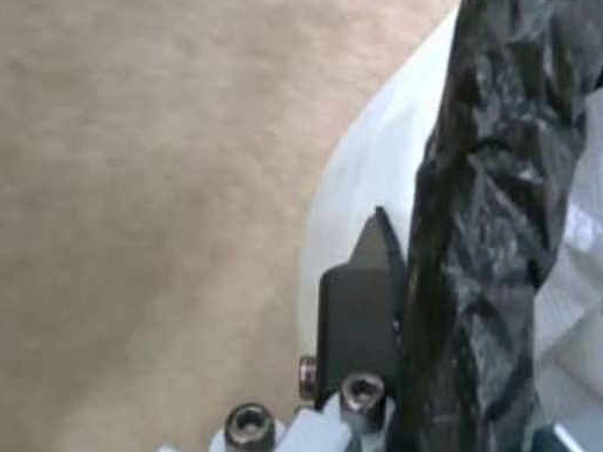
Along the optical axis, what's the offset from pixel column 142, row 418 to pixel column 212, row 241? Answer in m. Answer in JSON.
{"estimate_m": 0.068}
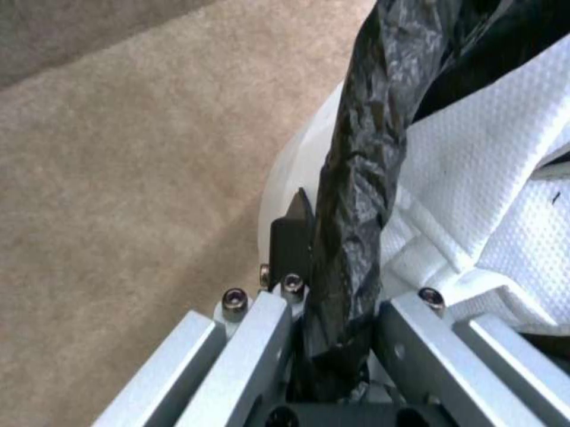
Along the optical axis, what's the offset from pixel column 347, row 192 to pixel column 145, row 32? Answer in m. Answer in JSON.
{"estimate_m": 0.369}
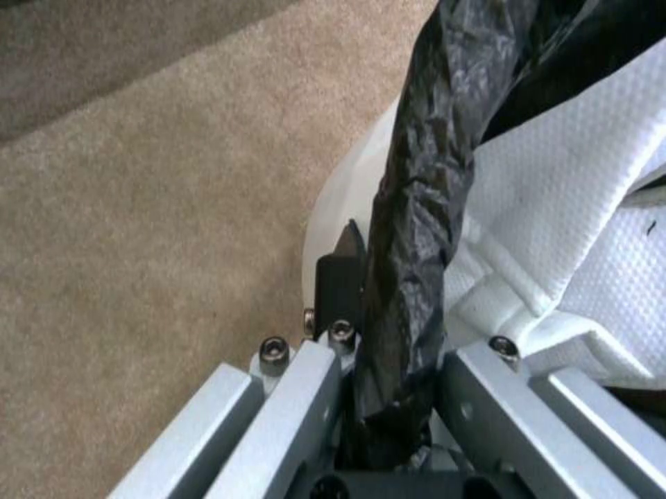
Along the optical axis, what's the offset from pixel column 102, row 144 to pixel column 359, row 68? Answer in m. Answer in JSON.
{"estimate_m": 0.175}
